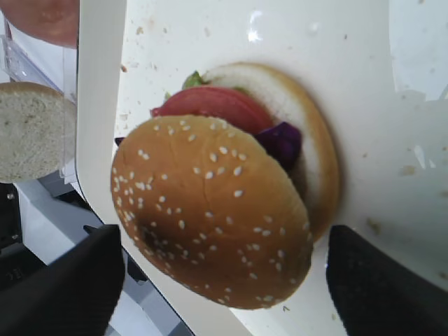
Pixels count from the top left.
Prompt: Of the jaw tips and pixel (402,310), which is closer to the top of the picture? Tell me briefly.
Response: The jaw tips are nearer the top of the picture than pixel (402,310).

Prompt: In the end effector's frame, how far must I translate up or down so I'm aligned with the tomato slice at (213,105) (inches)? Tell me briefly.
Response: Move the gripper 1.8 in up.

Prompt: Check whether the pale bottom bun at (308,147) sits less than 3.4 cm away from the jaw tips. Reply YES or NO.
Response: NO

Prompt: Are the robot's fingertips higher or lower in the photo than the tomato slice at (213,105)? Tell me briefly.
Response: In the photo, the robot's fingertips appear lower than the tomato slice at (213,105).

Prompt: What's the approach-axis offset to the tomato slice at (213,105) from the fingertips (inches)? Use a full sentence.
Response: The tomato slice at (213,105) lies ahead of the gripper tips, along the gripper axis, by 1.2 in.

